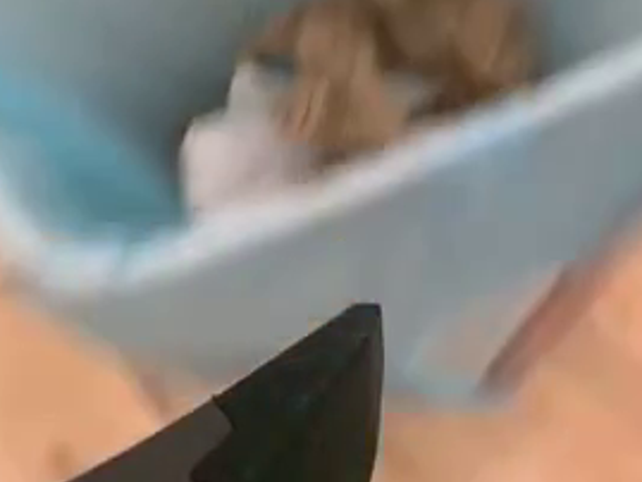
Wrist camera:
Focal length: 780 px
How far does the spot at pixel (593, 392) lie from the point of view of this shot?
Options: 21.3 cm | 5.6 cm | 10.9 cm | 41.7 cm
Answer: 41.7 cm
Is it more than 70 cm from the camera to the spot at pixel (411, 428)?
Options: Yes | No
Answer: No
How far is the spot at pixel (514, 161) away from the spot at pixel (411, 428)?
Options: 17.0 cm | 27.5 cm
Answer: 27.5 cm
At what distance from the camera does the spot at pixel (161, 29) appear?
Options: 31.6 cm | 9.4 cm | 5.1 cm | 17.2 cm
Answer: 31.6 cm
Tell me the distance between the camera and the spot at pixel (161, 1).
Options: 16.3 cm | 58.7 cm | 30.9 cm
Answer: 30.9 cm
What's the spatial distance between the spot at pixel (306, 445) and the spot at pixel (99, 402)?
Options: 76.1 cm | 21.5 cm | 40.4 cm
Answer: 40.4 cm
